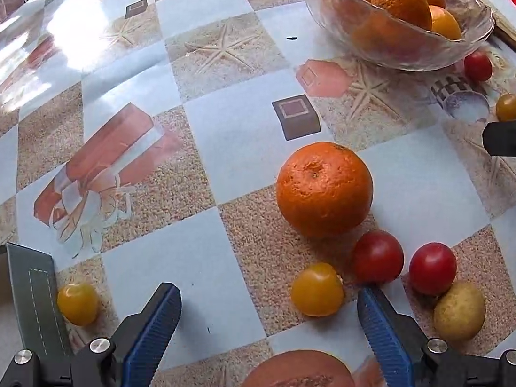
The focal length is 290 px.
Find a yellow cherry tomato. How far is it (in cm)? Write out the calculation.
Pixel: (316, 295)
Edge pixels: (295, 306), (340, 277)
Apparent size = sqrt((340 - 295)^2 + (306 - 277)^2) = 54 px
True size ≈ 2.1 cm
Depth = focal length * true size / apparent size = 290 * 2.1 / 54 = 11.3 cm
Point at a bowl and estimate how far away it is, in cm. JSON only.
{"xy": [366, 29], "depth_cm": 11.6}
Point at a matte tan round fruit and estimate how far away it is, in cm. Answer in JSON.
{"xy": [460, 310], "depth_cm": 9.5}
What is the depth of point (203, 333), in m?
0.117
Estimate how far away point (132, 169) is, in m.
0.139
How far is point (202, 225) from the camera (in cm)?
13.0
